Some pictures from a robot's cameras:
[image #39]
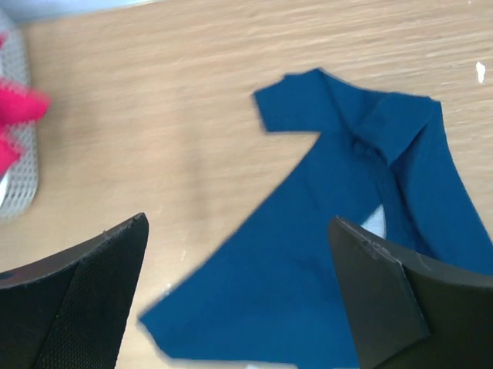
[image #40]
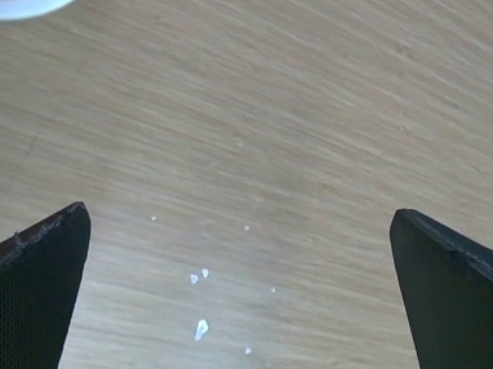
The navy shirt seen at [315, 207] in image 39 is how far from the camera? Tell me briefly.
411 mm from the camera.
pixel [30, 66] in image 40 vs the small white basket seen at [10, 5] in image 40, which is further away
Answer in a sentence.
Pixel [30, 66] in image 40 lies farther out.
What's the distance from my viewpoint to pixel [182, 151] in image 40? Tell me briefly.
Roughly 412 mm.
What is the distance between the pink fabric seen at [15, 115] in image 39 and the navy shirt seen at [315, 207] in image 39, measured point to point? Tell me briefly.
Straight line: 386 mm.
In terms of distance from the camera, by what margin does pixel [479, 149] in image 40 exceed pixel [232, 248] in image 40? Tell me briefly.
134 mm, approximately.
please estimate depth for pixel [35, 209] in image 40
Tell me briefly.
364 mm, roughly.
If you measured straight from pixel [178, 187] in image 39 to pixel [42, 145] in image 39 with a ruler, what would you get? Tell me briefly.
roughly 219 mm
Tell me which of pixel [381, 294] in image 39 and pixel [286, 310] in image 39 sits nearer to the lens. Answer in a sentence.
The nearer one is pixel [381, 294] in image 39.
